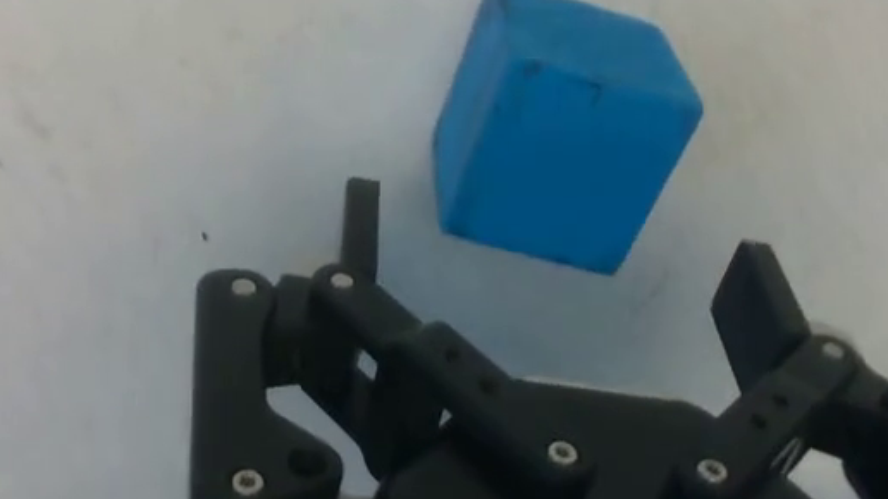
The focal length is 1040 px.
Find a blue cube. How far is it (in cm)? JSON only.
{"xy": [565, 123], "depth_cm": 24.2}
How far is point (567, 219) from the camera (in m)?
0.26
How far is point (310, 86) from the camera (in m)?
0.29
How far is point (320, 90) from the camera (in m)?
0.29
